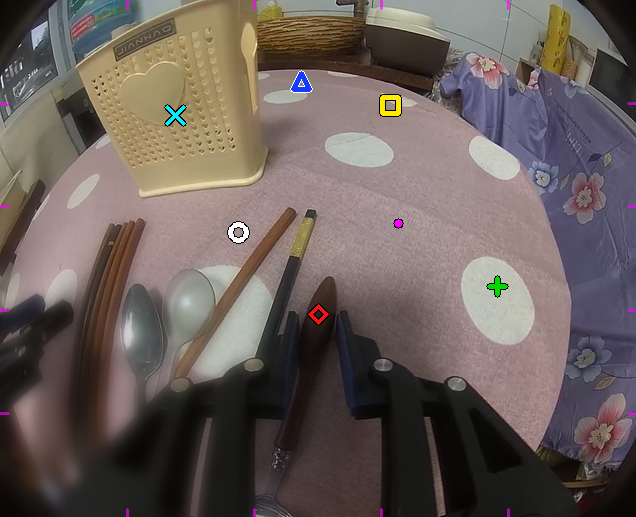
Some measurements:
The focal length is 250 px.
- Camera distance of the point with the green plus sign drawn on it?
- approx. 14.0 centimeters
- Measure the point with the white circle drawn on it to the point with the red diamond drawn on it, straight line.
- approx. 8.6 centimeters
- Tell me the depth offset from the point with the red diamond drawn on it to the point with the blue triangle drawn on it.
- approx. 25.4 centimeters
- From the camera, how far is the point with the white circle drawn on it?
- approx. 16.7 centimeters
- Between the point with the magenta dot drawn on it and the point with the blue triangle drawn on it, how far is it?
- approx. 37.9 centimeters
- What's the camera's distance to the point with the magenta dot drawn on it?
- approx. 17.1 centimeters
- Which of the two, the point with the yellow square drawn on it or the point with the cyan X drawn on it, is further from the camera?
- the point with the yellow square drawn on it
